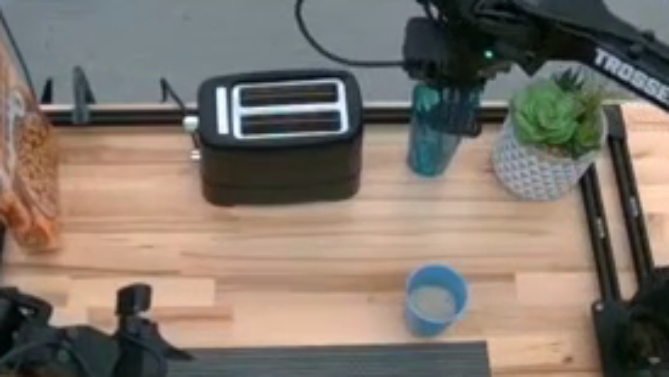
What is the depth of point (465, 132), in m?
0.885
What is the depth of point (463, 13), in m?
0.774
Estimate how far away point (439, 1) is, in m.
0.780
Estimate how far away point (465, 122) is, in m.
0.882
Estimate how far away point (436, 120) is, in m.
0.884
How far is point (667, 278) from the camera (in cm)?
87.1
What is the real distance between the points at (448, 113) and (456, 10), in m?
0.136
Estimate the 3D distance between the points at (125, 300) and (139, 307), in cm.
2.7
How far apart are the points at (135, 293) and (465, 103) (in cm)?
43.2
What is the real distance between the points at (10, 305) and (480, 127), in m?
0.544
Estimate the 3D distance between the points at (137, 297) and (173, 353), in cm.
8.3
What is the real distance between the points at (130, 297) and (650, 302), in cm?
60.3
